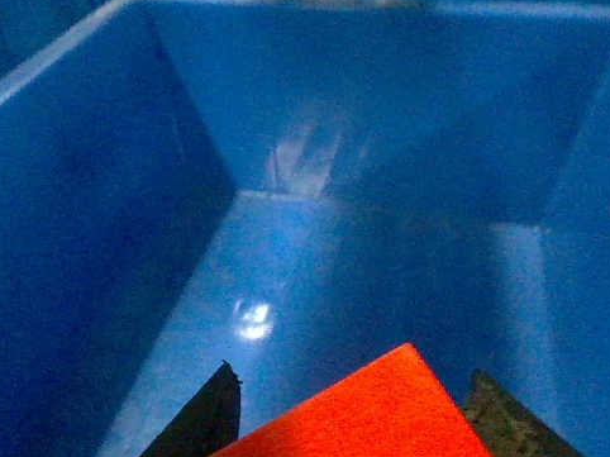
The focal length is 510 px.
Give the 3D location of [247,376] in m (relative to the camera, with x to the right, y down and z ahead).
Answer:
(-0.038, 0.098, 0.328)

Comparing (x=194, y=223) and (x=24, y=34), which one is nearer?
(x=194, y=223)

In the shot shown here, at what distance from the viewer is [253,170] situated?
0.456 m

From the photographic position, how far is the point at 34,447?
294mm

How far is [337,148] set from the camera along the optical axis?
421 mm

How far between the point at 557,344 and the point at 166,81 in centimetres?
34.3

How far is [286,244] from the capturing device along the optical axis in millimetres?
418

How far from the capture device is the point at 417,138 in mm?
396

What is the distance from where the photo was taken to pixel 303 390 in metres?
0.319

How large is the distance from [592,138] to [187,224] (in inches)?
12.33

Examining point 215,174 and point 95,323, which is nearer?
point 95,323

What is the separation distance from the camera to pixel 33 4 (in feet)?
2.145

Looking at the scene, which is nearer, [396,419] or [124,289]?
[396,419]

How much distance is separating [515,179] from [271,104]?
19.9 cm

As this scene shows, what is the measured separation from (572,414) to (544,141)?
0.632 ft

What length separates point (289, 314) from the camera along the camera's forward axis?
366 millimetres

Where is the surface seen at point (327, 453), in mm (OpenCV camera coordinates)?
(3, 33, 72)

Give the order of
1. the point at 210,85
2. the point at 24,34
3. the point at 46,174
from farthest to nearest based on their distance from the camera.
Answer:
the point at 24,34 > the point at 210,85 > the point at 46,174

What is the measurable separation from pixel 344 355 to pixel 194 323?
111 mm

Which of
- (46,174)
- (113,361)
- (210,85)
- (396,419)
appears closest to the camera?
(396,419)

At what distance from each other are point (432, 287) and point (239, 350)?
14.9 cm

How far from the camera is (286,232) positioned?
42.9 centimetres

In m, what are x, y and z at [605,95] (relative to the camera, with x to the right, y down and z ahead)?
(0.187, -0.082, 0.321)
